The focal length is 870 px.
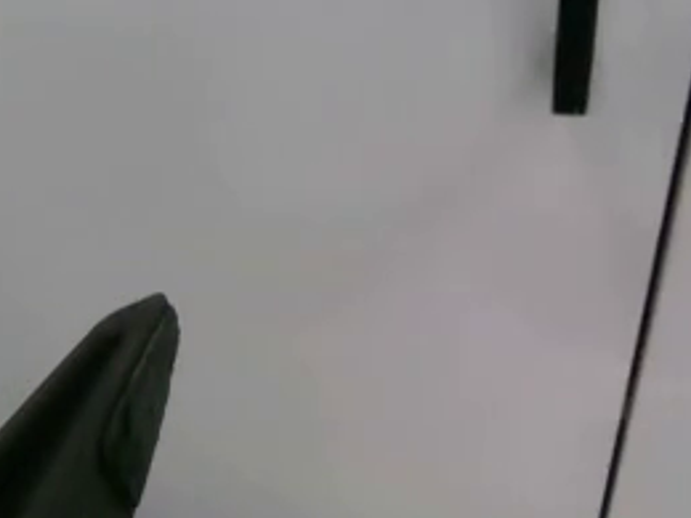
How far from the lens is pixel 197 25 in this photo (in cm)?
29.1

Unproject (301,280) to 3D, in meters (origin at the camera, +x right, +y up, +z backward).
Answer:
(-0.017, -0.009, -0.350)

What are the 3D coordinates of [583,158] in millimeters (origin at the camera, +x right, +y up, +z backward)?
(78, 33, -283)

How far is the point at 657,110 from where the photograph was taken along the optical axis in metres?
0.266

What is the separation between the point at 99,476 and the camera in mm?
94

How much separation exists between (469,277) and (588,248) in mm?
47

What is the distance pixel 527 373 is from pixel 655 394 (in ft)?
0.172

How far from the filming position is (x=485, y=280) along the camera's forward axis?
0.325m

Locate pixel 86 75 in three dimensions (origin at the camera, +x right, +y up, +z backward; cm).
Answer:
(-8.7, 6.1, -31.6)

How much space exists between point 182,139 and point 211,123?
0.015m

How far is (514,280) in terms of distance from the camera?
12.64 inches

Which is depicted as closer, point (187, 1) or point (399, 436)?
point (187, 1)

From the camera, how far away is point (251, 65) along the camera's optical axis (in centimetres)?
29.5

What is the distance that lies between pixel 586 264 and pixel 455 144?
6.6 centimetres

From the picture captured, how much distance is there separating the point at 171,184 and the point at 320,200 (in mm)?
58

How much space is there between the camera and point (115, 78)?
31.3 cm

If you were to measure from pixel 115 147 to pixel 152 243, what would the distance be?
0.143 feet

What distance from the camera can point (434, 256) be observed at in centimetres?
32.4

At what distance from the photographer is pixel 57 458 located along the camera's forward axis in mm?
89

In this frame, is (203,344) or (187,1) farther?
(203,344)
